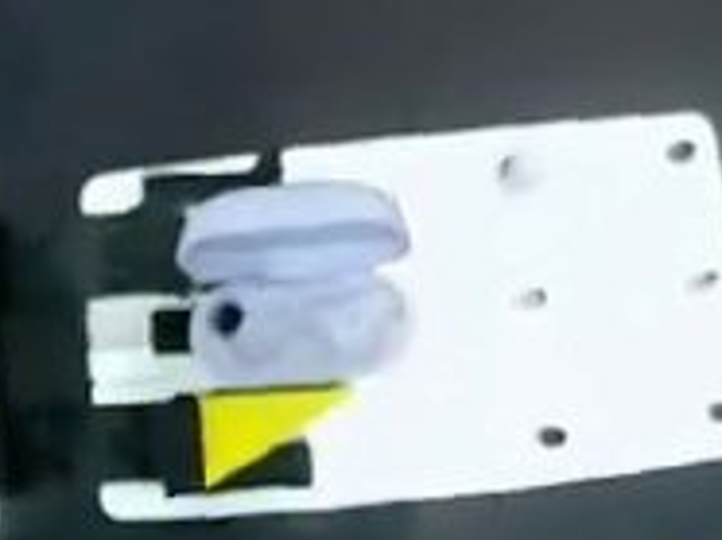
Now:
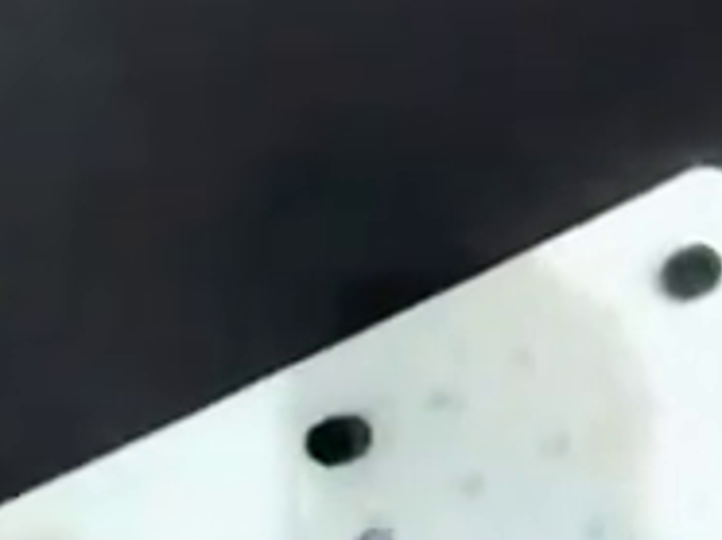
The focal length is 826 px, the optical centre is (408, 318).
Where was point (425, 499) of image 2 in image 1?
[549, 208]
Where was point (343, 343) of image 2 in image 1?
[529, 130]
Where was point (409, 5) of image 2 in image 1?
[594, 0]
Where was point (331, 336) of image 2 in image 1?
[519, 127]
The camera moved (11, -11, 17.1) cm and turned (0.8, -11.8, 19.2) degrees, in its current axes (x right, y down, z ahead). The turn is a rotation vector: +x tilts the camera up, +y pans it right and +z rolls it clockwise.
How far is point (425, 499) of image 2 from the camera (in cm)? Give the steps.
Same point in image 1: (549, 208)
Lens distortion: small
With the camera's turn undone = (549, 208) rotated by (-0.8, 11.8, -19.2) degrees = (684, 142)
Disparity in y = 142 - 499 = -357 px
Pixels from centre = 142 - 318 = -176 px
Depth = (focal length × move down - pixels from centre × move ahead) / disparity = (826 × (-11) - (-176) × 17.1) / (-357) = (-9086 - (-3009.6)) / (-357) = -6076.4 / (-357) = 17.0 cm
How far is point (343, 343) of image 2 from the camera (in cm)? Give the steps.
Same point in image 1: (529, 130)
Lens distortion: small
With the camera's turn undone = (529, 130) rotated by (-0.8, 11.8, -19.2) degrees = (635, 74)
Disparity in x = 635 - 343 = 292 px
Pixels from centre = 635 - 408 = 227 px
Depth = (focal length × move right - pixels from centre × move ahead) / disparity = (826 × 11 - 227 × 17.1) / 292 = (9086 - 3881.7) / 292 = 5204.3 / 292 = 17.8 cm
